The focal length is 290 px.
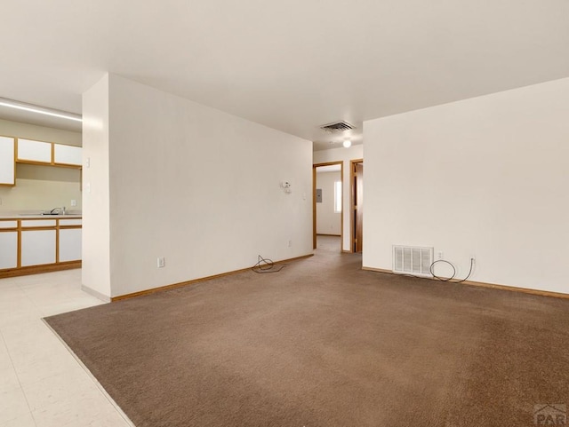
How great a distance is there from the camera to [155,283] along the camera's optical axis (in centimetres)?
364

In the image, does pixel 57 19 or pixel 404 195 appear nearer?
pixel 57 19

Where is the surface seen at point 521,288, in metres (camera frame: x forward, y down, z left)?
(3.60, 0.95, -2.97)

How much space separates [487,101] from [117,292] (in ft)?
17.2

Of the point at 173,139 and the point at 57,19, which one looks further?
the point at 173,139

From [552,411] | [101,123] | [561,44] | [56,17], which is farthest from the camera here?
[101,123]

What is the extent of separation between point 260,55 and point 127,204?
87.9 inches

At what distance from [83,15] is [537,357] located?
4231 mm

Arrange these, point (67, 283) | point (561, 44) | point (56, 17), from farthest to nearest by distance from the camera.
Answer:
point (67, 283) > point (561, 44) > point (56, 17)

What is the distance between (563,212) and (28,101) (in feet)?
23.1

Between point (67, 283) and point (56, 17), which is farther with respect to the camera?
point (67, 283)

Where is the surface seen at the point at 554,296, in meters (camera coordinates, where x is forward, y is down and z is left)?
(3.39, 0.98, -3.18)

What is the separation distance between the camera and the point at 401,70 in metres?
3.16

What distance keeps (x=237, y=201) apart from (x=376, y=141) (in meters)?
2.53

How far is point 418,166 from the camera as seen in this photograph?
440 centimetres

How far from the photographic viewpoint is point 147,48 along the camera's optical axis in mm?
2709

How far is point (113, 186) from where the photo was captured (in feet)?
10.7

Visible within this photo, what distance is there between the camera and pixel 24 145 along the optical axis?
486 centimetres

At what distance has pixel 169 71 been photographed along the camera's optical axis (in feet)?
10.4

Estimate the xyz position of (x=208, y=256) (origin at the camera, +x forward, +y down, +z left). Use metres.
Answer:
(4.27, 0.65, 1.13)

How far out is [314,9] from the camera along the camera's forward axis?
7.20 feet

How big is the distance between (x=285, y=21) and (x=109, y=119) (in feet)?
7.30

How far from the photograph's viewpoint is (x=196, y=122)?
4109mm
